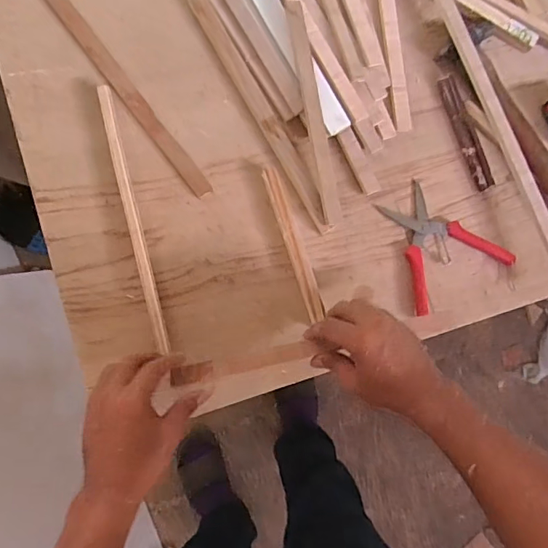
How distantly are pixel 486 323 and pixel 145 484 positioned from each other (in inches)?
52.14

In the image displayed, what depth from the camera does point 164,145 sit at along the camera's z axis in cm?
62.0

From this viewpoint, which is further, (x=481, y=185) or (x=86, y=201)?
(x=481, y=185)

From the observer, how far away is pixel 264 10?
637 millimetres

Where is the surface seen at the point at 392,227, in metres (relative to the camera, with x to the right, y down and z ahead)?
(0.157, -0.062, 0.647)

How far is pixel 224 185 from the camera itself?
0.62 metres

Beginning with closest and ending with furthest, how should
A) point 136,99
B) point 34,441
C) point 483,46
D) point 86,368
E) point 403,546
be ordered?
point 86,368, point 136,99, point 483,46, point 34,441, point 403,546

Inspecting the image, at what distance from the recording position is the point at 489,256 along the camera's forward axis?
0.66 m

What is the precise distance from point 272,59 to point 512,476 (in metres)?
0.54

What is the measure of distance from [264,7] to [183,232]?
1.025 ft

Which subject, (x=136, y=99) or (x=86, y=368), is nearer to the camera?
(x=86, y=368)

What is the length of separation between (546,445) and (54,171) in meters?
1.57

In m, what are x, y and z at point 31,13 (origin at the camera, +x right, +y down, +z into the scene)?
(-0.305, -0.328, 0.617)

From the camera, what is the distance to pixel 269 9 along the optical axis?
2.082 feet

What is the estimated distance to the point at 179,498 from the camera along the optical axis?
1.30 metres

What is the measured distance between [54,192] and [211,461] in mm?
949

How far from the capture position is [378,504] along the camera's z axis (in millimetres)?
1390

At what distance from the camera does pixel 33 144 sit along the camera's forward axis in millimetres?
583

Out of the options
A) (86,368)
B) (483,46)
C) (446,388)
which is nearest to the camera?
(446,388)

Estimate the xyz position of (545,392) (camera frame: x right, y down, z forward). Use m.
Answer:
(0.831, 0.364, 1.500)

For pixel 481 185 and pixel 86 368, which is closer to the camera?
pixel 86 368

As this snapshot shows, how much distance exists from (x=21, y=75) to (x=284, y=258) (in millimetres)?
394

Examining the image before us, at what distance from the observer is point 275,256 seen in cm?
61.8
